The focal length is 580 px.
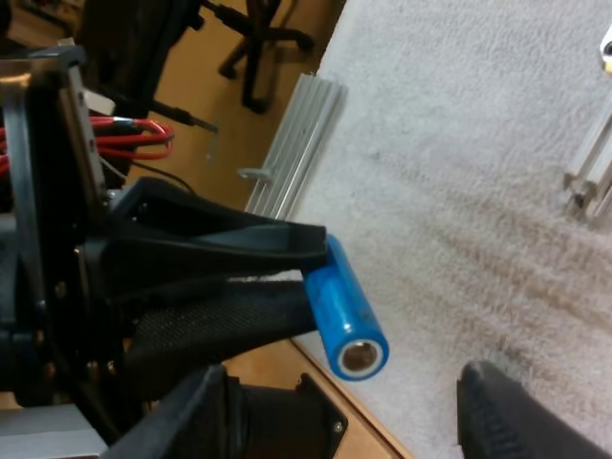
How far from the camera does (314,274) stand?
0.653ft

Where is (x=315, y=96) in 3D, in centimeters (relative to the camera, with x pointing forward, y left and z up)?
(64.2, -0.2, 15.7)

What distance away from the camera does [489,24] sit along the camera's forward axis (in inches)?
19.18

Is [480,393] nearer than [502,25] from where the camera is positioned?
Yes

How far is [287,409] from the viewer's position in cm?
49.3

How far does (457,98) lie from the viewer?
49.3 centimetres

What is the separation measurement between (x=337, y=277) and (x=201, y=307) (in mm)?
49

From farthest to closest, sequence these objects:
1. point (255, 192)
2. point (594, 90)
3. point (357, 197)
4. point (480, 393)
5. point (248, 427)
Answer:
point (255, 192) > point (357, 197) > point (248, 427) > point (594, 90) > point (480, 393)

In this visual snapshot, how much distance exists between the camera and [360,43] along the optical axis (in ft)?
2.064

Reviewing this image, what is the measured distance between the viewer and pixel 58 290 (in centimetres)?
18.2

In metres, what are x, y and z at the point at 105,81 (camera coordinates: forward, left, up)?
(1.157, 0.409, 0.310)

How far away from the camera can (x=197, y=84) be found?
2773 millimetres

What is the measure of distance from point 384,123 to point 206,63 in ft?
7.783

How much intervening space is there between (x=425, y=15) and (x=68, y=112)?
451mm

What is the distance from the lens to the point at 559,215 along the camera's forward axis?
38.9cm

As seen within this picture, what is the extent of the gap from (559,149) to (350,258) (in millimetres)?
214

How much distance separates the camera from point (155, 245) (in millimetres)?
183

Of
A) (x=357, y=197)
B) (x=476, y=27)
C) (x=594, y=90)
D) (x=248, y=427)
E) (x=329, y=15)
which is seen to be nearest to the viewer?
(x=594, y=90)

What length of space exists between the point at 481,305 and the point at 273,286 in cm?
25.0

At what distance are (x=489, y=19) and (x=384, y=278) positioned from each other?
23.4cm

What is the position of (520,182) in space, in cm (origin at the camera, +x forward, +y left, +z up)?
(42.1, -14.9, 4.1)

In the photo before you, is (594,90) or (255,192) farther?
(255,192)

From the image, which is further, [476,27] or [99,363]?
[476,27]
